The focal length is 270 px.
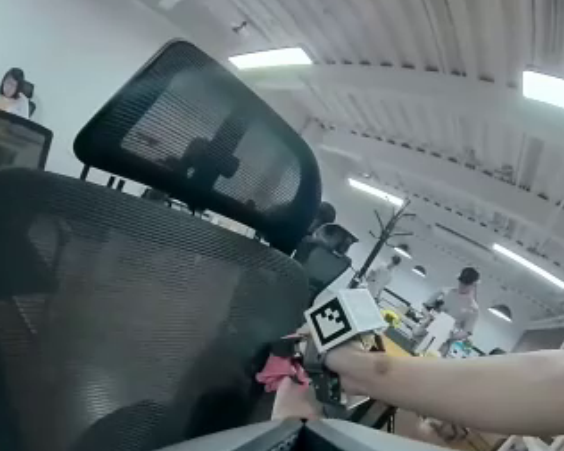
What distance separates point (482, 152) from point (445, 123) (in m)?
0.558

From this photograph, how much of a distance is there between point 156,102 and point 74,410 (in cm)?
31.9

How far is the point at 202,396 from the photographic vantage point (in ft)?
1.050

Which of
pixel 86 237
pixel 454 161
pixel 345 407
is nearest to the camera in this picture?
pixel 86 237

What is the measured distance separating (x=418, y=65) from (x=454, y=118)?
29.47 inches

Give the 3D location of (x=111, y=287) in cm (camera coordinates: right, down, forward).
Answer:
(-18.0, 5.8, 25.4)

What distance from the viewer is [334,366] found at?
315 millimetres

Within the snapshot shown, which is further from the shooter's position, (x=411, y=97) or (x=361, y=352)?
(x=411, y=97)

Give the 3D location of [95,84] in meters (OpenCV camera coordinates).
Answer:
(-2.102, -1.708, 2.737)

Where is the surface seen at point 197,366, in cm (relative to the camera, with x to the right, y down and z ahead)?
(-11.8, 18.6, 32.2)

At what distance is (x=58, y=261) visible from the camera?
0.213 metres

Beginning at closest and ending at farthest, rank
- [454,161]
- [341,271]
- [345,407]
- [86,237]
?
[86,237]
[345,407]
[341,271]
[454,161]

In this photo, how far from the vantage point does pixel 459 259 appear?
13.819 ft

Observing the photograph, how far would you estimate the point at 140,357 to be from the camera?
265mm

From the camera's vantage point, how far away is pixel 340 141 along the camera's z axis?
4.523 metres

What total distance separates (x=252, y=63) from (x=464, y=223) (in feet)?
13.173

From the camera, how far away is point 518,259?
3.351 m

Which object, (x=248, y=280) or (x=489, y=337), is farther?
(x=489, y=337)

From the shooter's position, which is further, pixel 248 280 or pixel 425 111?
pixel 425 111

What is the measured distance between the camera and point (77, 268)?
0.747ft

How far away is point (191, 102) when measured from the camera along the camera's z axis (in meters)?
0.284

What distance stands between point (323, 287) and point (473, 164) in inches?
108.14

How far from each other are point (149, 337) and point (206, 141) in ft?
0.783
